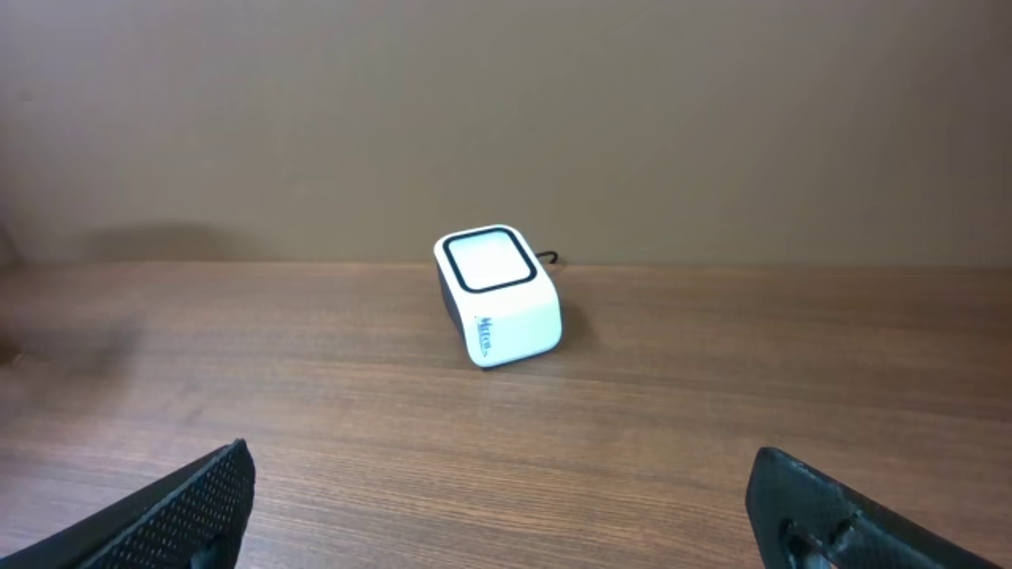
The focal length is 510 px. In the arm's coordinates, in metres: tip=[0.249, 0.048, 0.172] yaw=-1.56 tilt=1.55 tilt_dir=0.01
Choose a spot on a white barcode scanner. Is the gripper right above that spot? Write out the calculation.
White barcode scanner: pixel (500, 297)
Going straight down, the gripper lands: below the image
Gap right in the image ≈ -0.013 m
Gap up in the image ≈ 0.323 m
Image right, in the arm's axes = (cos(yaw), sin(yaw)) = (cos(-1.56), sin(-1.56)) = (0.011, -1.000)
Image up, in the arm's axes = (-sin(yaw), cos(yaw)) = (1.000, 0.011)
Move = gap right × image right + gap up × image up = -0.013 × (0.011, -1.000) + 0.323 × (1.000, 0.011) = (0.323, 0.017) m
Target = tip + move = (0.249, 0.048) + (0.323, 0.017) = (0.572, 0.065) m
Distance to move = √(0.323² + 0.017²) = 0.323 m
Lined up (within 0.02 m)? 0.323 ≥ 0.02, so no
